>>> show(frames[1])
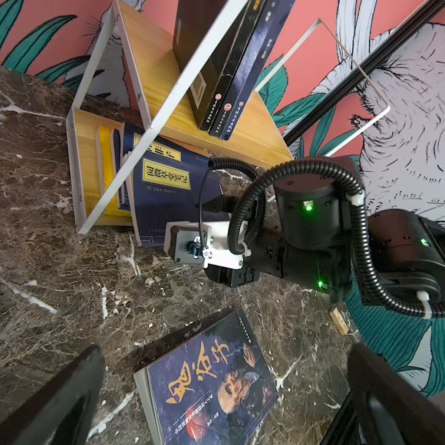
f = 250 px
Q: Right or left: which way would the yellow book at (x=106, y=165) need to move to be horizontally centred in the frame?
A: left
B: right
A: B
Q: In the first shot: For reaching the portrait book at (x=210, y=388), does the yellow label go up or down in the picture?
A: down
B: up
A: A
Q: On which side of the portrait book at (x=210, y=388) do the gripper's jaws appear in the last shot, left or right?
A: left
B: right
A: B
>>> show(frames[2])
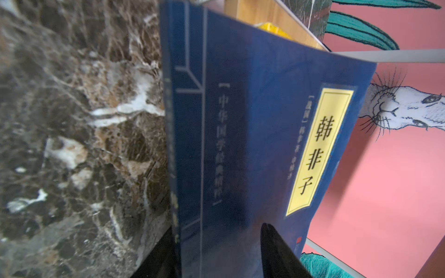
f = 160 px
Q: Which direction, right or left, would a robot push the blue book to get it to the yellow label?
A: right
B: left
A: A
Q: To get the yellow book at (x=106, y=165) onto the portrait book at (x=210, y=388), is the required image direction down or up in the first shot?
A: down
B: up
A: A
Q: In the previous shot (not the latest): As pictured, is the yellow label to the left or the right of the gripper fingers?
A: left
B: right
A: A
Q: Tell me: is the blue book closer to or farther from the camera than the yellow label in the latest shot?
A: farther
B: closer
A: B
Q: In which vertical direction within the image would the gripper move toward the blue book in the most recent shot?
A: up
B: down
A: A
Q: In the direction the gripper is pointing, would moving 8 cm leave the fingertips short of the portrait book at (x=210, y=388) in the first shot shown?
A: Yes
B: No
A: A
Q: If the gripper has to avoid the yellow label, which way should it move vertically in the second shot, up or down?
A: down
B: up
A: A
